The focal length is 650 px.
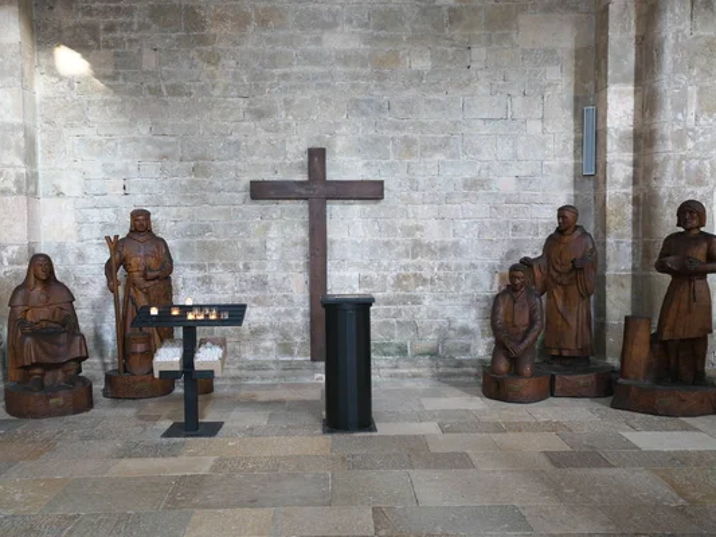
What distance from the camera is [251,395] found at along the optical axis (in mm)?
6420

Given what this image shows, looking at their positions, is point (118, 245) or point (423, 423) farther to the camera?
point (118, 245)

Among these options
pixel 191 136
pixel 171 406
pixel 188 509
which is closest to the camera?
pixel 188 509

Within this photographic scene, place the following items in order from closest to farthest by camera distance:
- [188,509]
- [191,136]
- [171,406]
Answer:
1. [188,509]
2. [171,406]
3. [191,136]

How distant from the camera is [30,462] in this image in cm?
448

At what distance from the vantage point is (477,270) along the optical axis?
7.28m

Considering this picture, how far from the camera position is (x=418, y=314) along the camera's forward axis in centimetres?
727

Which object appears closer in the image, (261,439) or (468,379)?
(261,439)

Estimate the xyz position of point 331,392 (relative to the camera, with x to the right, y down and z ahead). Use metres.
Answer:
(-0.21, 0.99, 5.19)

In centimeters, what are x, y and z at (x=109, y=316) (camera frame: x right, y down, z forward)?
(-273, 52, 715)

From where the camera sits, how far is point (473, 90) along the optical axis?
7203 millimetres

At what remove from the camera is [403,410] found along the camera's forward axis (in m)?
5.80

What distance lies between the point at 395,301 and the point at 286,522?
3974mm

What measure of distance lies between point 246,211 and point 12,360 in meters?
2.73

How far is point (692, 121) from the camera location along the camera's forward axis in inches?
261

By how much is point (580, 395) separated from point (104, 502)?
433 centimetres

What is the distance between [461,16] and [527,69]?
921mm

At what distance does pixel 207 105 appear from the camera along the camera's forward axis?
7.07 metres

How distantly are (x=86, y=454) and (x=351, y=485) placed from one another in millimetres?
1989

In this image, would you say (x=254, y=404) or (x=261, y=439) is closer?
(x=261, y=439)

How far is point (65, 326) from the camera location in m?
5.96

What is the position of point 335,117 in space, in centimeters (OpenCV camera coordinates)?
(-25, -165, 715)

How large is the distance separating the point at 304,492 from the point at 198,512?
2.09 ft
